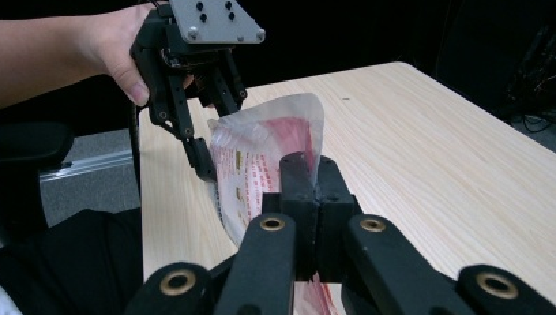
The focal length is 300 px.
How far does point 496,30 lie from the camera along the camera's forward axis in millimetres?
1271

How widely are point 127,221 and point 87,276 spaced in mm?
89

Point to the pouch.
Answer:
[263, 153]

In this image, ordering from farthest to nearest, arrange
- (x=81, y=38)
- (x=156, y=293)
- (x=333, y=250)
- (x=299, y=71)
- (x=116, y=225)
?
1. (x=299, y=71)
2. (x=116, y=225)
3. (x=81, y=38)
4. (x=333, y=250)
5. (x=156, y=293)

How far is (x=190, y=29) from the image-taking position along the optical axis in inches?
7.10

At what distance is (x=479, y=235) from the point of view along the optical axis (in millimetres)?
343

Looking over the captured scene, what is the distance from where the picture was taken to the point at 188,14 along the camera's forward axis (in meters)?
0.185

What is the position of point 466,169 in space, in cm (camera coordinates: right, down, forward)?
(27.2, 1.8, 42.3)

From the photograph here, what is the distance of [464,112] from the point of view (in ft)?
1.750

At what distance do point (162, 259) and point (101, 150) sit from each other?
1.234 metres

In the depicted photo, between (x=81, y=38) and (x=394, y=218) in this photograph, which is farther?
(x=394, y=218)

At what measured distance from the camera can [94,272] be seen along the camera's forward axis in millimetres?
378

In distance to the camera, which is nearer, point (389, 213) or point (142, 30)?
point (142, 30)

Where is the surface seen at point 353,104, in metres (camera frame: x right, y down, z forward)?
(0.142, -0.099, 0.554)

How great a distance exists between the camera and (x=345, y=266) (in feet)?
0.257

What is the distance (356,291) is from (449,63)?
1.672 meters

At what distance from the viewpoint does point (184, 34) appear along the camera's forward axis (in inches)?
7.15

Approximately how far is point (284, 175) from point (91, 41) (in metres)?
0.242
